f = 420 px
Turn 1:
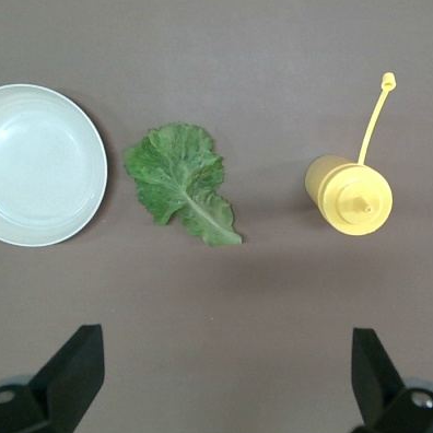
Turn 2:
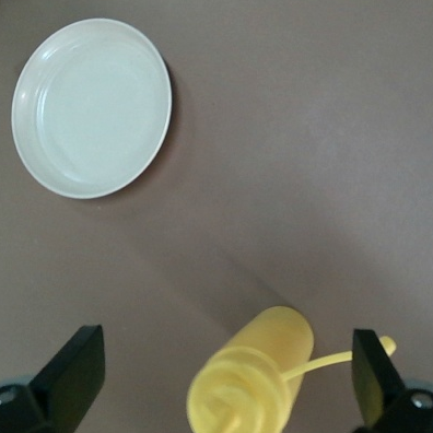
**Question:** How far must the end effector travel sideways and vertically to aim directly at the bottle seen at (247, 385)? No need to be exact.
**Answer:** Right by 4 mm, down by 72 mm

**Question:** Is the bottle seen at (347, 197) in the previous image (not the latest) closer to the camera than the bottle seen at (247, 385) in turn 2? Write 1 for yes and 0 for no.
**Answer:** 0

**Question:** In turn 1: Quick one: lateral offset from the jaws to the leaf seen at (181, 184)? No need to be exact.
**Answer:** Left by 80 mm

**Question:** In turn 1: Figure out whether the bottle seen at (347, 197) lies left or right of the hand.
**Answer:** Right

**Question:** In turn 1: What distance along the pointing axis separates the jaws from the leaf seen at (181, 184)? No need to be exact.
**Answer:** ~357 mm

